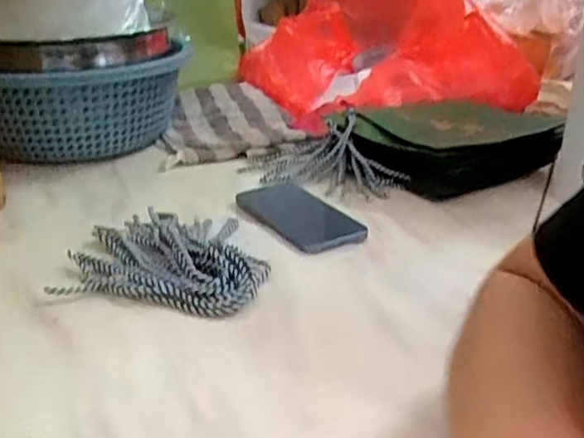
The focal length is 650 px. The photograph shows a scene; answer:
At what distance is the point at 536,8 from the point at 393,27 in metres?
0.450

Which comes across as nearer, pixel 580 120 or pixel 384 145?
pixel 580 120

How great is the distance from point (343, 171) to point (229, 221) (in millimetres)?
176

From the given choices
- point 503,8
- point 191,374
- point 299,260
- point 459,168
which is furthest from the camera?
point 503,8

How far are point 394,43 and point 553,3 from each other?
1.518ft

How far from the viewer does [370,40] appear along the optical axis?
1089 mm

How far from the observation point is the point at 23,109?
2.329 feet

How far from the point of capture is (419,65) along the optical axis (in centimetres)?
98.9

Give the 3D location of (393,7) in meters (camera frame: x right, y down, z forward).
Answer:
(0.177, -0.368, 1.126)

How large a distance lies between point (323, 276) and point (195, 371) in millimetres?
163

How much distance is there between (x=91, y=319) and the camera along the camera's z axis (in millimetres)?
477

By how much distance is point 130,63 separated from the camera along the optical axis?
727 mm

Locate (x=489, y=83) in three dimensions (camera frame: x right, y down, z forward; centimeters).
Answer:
(28.5, -19.6, 93.0)

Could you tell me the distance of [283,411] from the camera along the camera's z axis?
0.392m

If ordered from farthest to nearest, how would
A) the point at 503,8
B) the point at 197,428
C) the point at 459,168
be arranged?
the point at 503,8, the point at 459,168, the point at 197,428

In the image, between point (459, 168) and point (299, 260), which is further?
point (459, 168)

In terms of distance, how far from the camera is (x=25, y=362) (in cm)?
43.4

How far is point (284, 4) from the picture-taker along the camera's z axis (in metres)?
2.848

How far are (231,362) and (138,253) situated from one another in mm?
162

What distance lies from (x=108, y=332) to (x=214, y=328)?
7.5 centimetres

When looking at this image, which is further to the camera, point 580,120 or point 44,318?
point 580,120

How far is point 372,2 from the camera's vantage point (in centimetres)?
113.1

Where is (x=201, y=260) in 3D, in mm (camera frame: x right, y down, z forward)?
(-74, 33, 526)
